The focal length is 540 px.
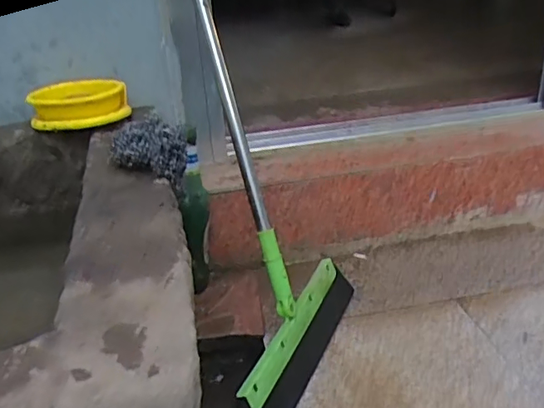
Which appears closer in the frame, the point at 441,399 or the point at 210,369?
the point at 441,399

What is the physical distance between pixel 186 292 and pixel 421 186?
0.638 metres

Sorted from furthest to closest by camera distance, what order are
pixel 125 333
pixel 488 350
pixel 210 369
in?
pixel 210 369, pixel 488 350, pixel 125 333

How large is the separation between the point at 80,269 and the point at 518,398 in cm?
52.7

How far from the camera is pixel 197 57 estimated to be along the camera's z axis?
844mm

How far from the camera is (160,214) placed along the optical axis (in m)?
0.469

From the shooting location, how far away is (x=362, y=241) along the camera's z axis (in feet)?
3.083

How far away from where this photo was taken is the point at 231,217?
867 mm

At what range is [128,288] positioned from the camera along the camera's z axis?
1.224 ft

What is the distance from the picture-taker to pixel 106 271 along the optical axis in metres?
0.393

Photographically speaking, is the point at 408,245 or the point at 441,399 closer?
the point at 441,399

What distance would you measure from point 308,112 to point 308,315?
0.657 m

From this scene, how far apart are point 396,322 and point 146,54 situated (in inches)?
20.50

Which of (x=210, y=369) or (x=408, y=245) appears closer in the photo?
(x=210, y=369)

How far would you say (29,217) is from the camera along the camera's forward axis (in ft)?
2.232

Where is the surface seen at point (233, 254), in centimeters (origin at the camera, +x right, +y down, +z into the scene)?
(-6.4, 8.3, 88.5)

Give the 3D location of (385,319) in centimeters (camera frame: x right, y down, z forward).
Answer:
(16.4, 16.7, 77.9)

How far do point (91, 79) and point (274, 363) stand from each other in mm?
444

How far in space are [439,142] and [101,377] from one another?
0.810 metres

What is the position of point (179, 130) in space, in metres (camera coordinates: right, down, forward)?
(-0.086, -0.068, 0.500)

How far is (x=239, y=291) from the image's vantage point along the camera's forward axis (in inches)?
32.99

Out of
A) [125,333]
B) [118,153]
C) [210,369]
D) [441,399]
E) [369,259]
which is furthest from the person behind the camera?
[369,259]

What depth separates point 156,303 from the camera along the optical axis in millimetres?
357
